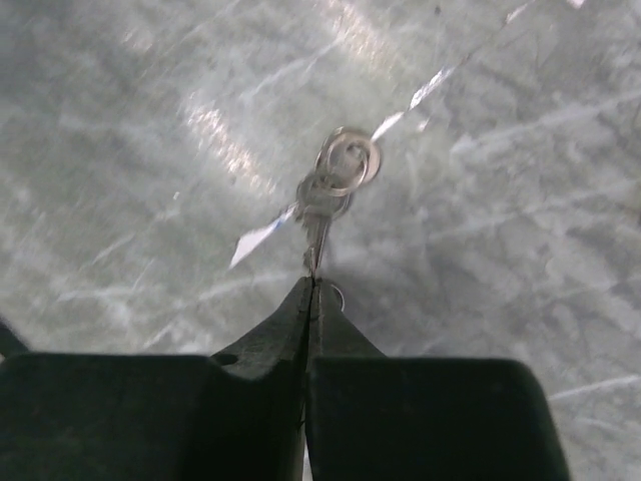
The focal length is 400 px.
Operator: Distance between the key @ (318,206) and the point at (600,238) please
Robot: approximately 10.3 cm
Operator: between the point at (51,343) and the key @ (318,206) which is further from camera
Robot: the point at (51,343)
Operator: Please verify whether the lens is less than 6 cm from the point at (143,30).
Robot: no
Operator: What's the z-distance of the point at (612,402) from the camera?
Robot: approximately 15.4 cm
